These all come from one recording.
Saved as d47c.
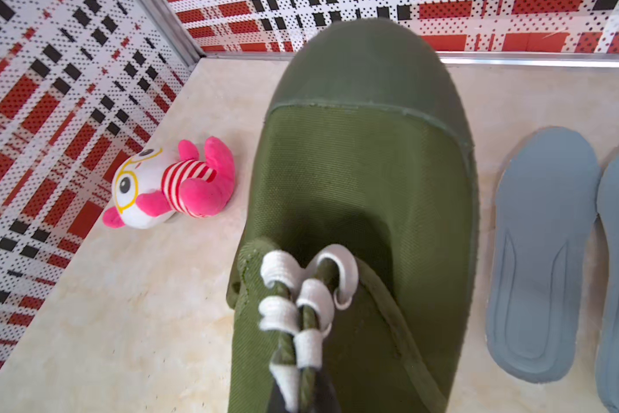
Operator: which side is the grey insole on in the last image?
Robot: Right.
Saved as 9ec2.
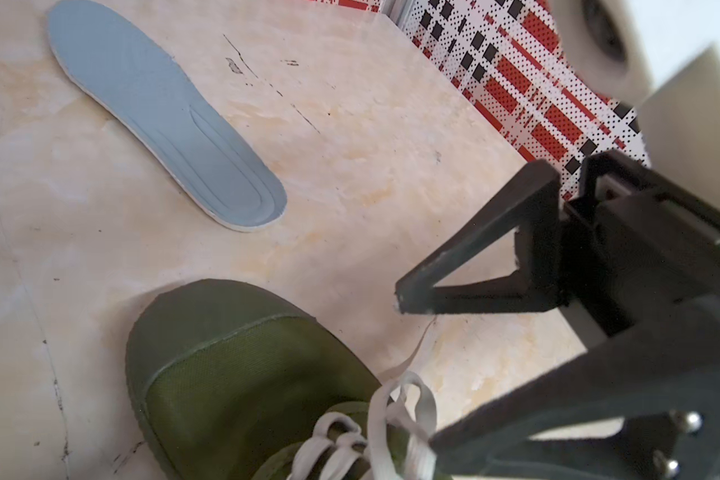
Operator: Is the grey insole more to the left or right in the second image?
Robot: Left.
